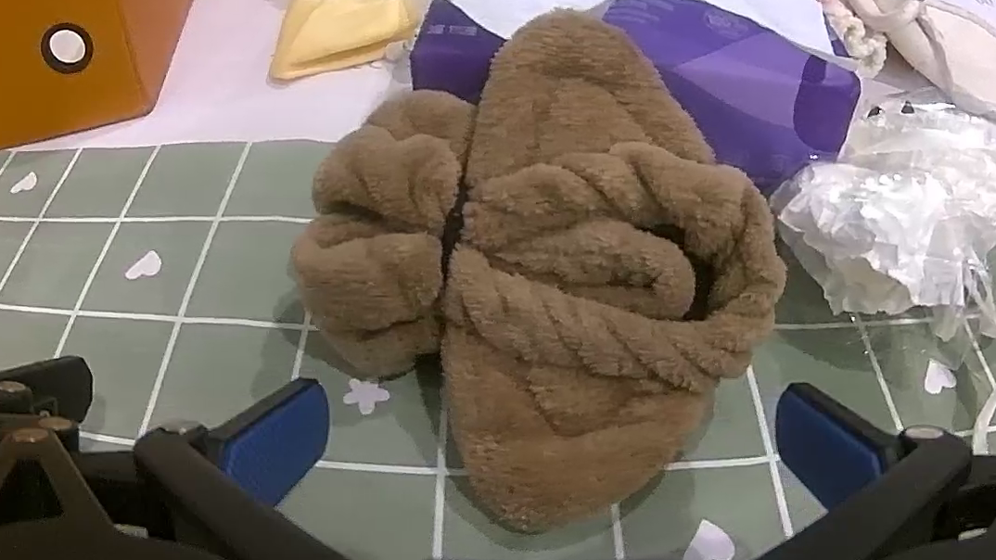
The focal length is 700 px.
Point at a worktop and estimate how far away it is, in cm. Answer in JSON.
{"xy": [146, 300], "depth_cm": 22.8}
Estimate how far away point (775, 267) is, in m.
0.184
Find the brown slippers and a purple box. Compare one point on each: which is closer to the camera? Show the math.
Brown slippers: pixel (556, 236), depth ≈ 18.4 cm
Purple box: pixel (713, 59), depth ≈ 21.6 cm
Comparison: 18.4 < 21.6
Answer: brown slippers
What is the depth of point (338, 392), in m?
0.209
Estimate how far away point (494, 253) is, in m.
0.187
